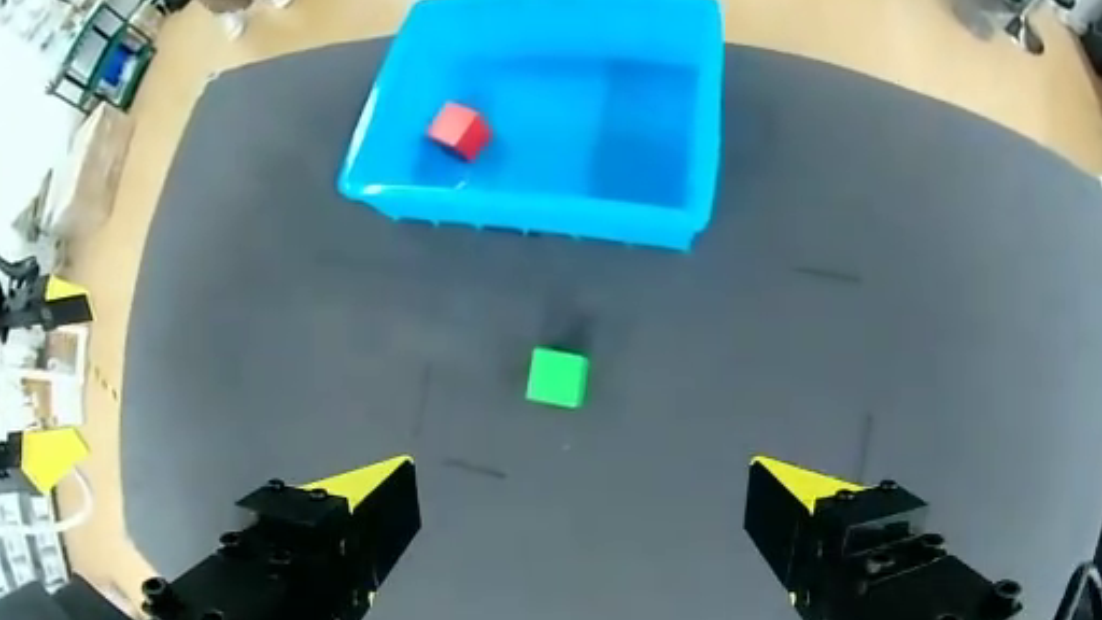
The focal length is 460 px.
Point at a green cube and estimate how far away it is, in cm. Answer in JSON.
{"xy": [558, 382], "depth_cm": 25.7}
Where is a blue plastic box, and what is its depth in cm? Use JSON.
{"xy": [595, 85], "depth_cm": 31.3}
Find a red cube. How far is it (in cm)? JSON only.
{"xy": [461, 130], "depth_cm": 28.6}
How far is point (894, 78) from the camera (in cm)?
101.6
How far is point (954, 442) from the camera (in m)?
0.24
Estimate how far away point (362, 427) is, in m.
0.29
